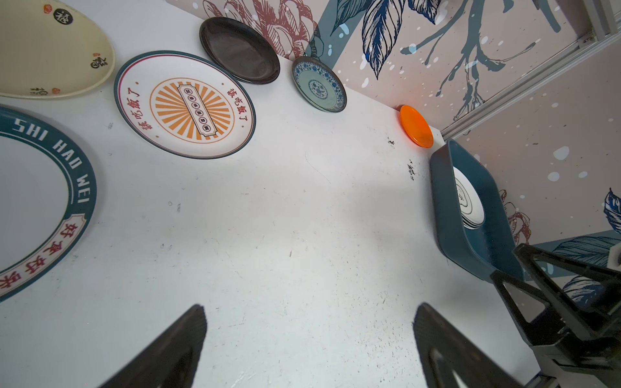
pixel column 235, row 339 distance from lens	246mm
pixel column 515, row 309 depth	281mm
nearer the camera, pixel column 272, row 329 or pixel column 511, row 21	pixel column 272, row 329
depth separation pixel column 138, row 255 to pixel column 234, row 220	67mm
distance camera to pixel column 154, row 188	263mm
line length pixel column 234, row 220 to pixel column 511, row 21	757mm
